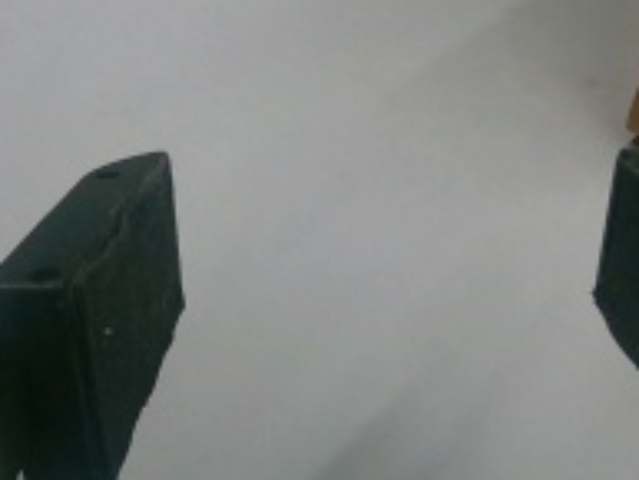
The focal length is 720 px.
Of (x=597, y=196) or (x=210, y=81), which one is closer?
(x=597, y=196)

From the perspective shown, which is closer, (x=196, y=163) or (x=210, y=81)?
(x=196, y=163)

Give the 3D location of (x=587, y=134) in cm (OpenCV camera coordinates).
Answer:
(7.8, -3.1, 20.5)

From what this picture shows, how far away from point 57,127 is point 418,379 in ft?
0.388

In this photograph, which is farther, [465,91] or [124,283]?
[465,91]

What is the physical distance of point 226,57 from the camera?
218 mm

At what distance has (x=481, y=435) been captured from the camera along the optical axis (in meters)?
0.146

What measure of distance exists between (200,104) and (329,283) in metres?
0.070

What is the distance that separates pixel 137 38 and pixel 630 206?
0.556 feet

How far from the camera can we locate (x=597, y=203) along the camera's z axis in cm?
18.8

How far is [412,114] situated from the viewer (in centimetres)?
20.6

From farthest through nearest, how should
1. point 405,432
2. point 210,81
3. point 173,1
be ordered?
point 173,1 → point 210,81 → point 405,432

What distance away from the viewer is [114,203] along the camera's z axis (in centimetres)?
9.0

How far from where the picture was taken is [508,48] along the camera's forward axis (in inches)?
8.95

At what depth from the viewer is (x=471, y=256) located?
0.575 feet

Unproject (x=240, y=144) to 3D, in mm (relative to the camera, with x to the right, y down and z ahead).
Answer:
(-21, -26, 196)

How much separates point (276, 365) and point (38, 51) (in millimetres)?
128

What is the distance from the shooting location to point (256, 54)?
0.720 ft

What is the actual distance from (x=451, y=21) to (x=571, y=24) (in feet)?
0.133

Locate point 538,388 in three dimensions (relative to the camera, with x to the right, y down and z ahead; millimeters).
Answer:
(47, 32, 154)

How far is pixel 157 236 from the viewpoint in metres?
0.098

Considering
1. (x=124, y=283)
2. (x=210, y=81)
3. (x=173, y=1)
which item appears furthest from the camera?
(x=173, y=1)
